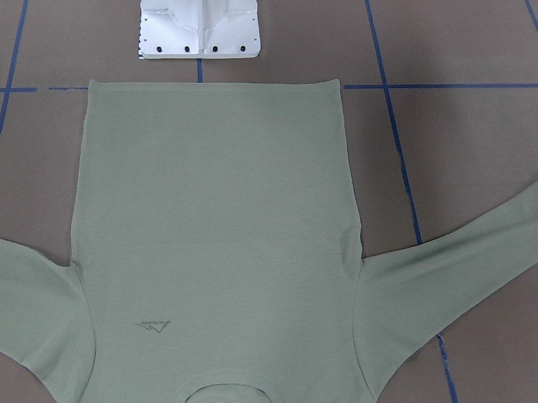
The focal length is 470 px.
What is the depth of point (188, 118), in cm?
96.2
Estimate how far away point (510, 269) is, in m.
0.854
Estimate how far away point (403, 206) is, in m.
0.902
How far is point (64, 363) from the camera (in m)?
0.754
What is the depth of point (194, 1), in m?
0.961
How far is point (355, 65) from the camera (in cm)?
104.8
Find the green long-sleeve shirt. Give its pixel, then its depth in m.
(220, 290), 0.804 m
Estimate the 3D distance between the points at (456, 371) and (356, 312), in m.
0.185
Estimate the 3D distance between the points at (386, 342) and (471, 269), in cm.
21.9
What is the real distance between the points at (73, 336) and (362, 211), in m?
0.555
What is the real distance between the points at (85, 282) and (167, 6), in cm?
63.0
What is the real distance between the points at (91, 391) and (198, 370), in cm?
17.1
